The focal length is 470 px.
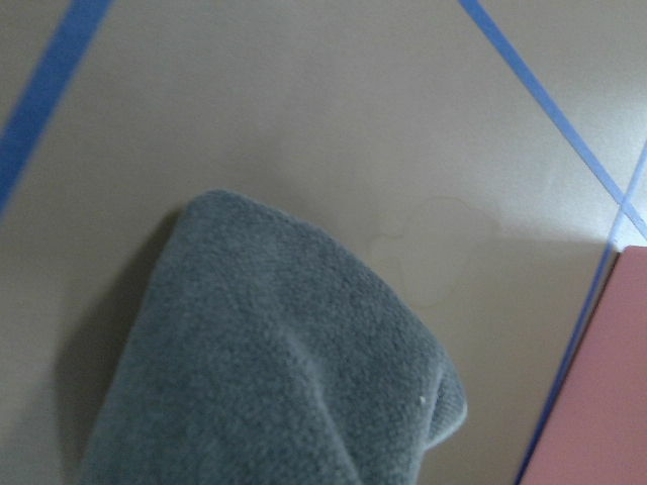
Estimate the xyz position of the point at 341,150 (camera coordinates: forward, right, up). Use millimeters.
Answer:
(223, 8, 43)

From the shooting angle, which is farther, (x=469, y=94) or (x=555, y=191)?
(x=555, y=191)

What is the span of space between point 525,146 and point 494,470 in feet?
0.790

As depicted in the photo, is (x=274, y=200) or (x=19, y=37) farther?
(x=274, y=200)

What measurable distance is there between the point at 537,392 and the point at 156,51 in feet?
1.178

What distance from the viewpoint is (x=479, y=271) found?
30.0cm

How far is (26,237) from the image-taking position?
0.515ft

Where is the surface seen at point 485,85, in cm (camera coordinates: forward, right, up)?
(27.2, 9.4, 9.1)

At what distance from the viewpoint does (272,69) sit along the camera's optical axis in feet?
0.642

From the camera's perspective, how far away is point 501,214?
302 millimetres

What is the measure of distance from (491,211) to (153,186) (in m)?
0.208

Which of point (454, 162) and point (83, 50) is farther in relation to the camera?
point (454, 162)

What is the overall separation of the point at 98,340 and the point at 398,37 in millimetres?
191

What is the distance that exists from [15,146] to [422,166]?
7.28 inches

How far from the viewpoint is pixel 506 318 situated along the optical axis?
0.327 metres

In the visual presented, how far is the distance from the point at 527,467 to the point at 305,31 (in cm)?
37.2

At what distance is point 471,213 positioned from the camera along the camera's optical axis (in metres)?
0.285

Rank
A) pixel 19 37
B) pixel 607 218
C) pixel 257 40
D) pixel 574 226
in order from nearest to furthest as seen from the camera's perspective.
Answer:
pixel 19 37
pixel 257 40
pixel 574 226
pixel 607 218

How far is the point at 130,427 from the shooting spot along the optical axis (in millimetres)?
147

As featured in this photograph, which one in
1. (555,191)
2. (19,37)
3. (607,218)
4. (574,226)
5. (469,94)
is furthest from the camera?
(607,218)

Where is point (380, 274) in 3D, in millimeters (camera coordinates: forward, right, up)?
(252, 30, -18)

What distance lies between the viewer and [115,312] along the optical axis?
0.177m

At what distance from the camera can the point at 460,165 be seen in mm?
271
